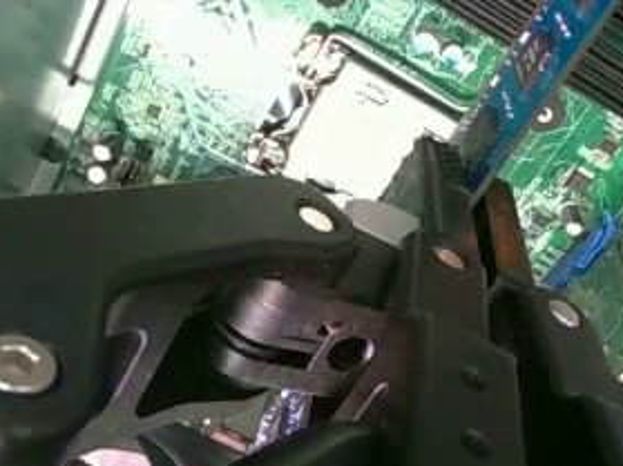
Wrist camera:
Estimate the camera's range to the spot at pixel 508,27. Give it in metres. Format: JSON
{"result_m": 0.253}
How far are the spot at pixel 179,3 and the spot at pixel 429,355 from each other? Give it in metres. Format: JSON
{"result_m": 0.200}
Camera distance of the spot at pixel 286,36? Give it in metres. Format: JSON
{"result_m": 0.270}
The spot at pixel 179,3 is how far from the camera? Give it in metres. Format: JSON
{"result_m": 0.270}
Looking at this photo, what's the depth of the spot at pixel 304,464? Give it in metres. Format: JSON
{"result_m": 0.083}
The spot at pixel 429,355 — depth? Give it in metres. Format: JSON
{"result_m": 0.095}
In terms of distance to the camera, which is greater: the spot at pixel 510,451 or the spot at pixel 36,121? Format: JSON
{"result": "spot at pixel 36,121"}
